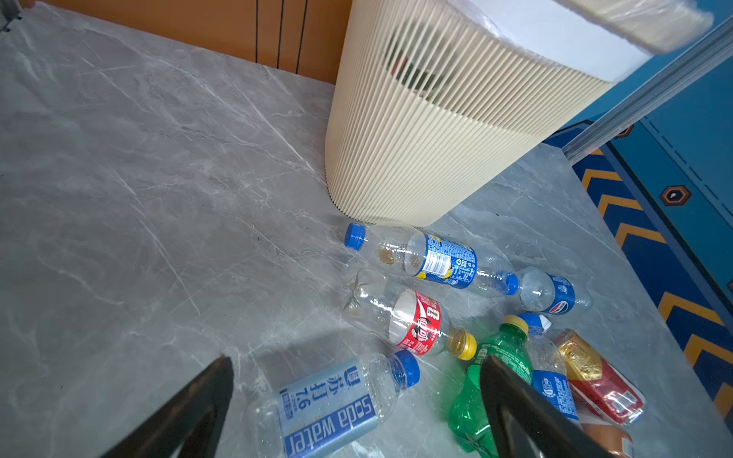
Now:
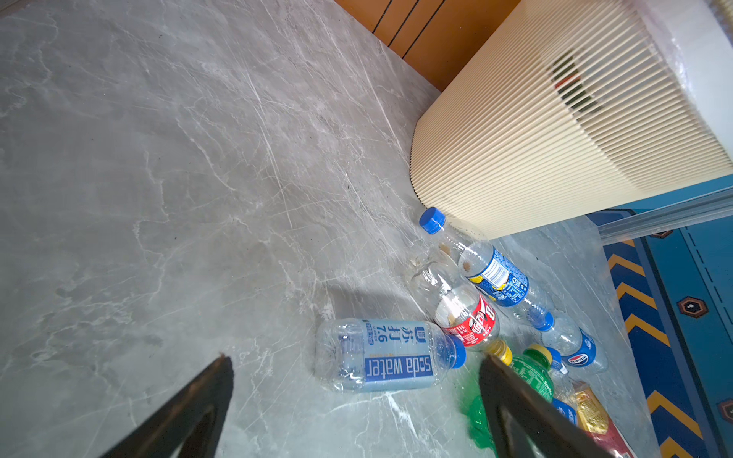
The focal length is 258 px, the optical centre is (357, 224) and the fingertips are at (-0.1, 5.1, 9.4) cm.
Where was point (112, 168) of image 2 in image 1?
out of view
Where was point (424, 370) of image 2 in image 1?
[363, 415]
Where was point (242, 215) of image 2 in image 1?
[137, 326]
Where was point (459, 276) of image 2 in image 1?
[392, 287]
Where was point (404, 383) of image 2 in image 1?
[341, 441]
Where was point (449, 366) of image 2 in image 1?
[404, 388]
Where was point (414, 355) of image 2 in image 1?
[348, 403]
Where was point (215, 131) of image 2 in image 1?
[87, 249]
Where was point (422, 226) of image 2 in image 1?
[347, 246]
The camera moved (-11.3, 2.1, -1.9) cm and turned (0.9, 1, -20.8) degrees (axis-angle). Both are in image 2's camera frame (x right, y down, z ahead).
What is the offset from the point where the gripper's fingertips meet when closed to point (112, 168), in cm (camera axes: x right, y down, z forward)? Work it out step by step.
Same point in image 1: out of view, so can't triangulate
Estimated depth: about 21.2 cm
Right of the camera: about -20.2 cm
Down from the camera: about -4.3 cm
Offset = (right, down, depth) - fingertips = (-20.2, -4.3, 21.2) - (-0.1, 5.1, 9.4) = (-20.1, -9.4, 11.8) cm
Between the fingers? no
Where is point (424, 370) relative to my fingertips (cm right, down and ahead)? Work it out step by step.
Same point in image 1: (363, 415)
Lens distortion: small
Corrected for the turn = (363, 415) rotated by (-0.9, -1, 20.8) degrees = (289, 410)
Parallax in x = 289 - 424 = -135 px
Pixels from centre = 289 - 357 = -68 px
Depth = (focal length * move right - pixels from centre * move ahead) / parallax = (258 * (-11.3) - (-68) * (-1.9)) / (-135) = (-2915.4 - 129.2) / (-135) = -3044.6 / (-135) = 22.6 cm
Right of the camera: about 5.9 cm
Down from the camera: about 12.0 cm
Offset = (right, down, depth) - fingertips = (5.9, 12.0, 22.6) - (-0.1, 5.1, 9.4) = (6.0, 6.9, 13.2) cm
Between the fingers? no
